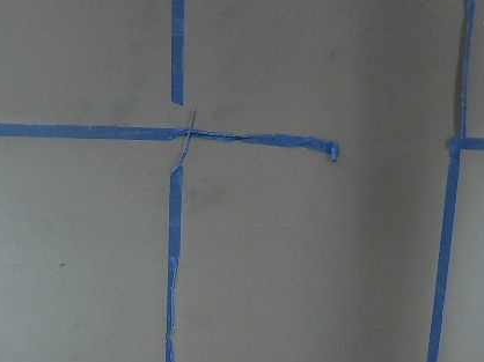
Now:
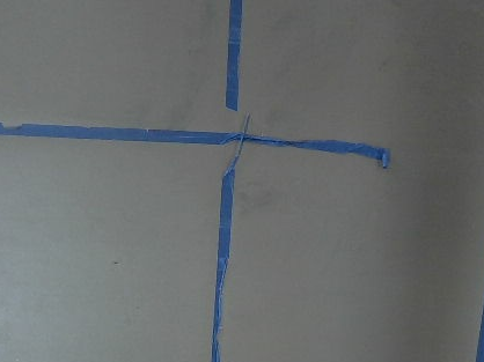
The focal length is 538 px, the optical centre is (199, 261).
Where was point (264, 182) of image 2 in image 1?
[213, 178]
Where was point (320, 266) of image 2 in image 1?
[272, 262]
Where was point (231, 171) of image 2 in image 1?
[179, 168]
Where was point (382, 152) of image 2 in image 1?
[331, 145]
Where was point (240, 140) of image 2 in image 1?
[187, 136]
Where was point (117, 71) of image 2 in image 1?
[56, 65]
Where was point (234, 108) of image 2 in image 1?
[180, 102]
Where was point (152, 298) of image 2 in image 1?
[102, 301]
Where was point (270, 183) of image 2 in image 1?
[219, 179]
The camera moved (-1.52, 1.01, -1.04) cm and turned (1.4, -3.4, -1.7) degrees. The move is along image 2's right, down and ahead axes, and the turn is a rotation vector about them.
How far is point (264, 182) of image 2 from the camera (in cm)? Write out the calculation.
In image 1: (213, 178)
Lens distortion: small
Without the rotation = (213, 178) rotated by (-1.4, 3.4, 1.7) degrees = (247, 192)
Shift in x = 247 - 264 = -17 px
Pixels from centre = 247 - 199 = 48 px
Depth = (focal length * move right - pixels from centre * move ahead) / shift = (538 * (-1.52) - 48 * (-1.04)) / (-17) = (-817.76 - (-49.92)) / (-17) = -767.84 / (-17) = 45.2 cm
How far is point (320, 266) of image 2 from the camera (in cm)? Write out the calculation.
In image 1: (272, 262)
Lens distortion: small
Without the rotation = (272, 262) rotated by (-1.4, 3.4, 1.7) degrees = (305, 278)
Shift in x = 305 - 320 = -15 px
Pixels from centre = 305 - 199 = 106 px
Depth = (focal length * move right - pixels from centre * move ahead) / shift = (538 * (-1.52) - 106 * (-1.04)) / (-15) = (-817.76 - (-110.24)) / (-15) = -707.52 / (-15) = 47.2 cm
